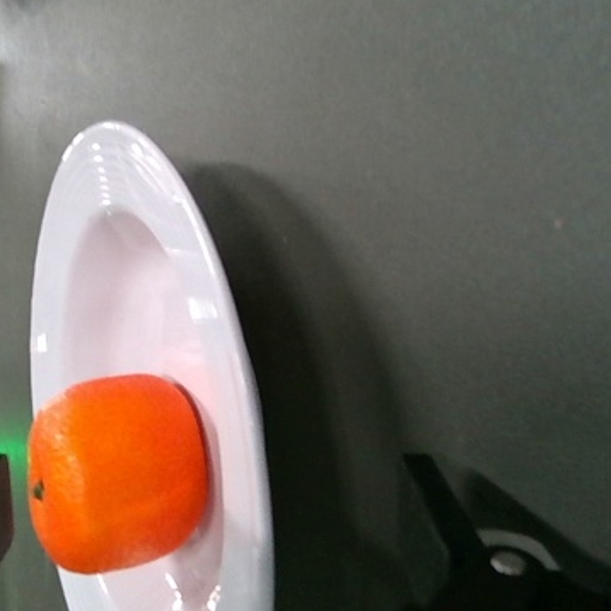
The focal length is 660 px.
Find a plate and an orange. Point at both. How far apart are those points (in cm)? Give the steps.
Plate: at (132, 296), depth ≈ 27.7 cm
Orange: at (116, 449), depth ≈ 20.8 cm
Difference in the image plane ≈ 4.3 cm
Depth difference = 27.7 - 20.8 = 6.9 cm
Straight-line distance = √(difference in the image plane² + depth difference²) = √(4.3² + 6.9²) = 8.1 cm
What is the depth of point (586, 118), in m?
0.117
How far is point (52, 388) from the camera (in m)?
0.322
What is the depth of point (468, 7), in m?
0.139
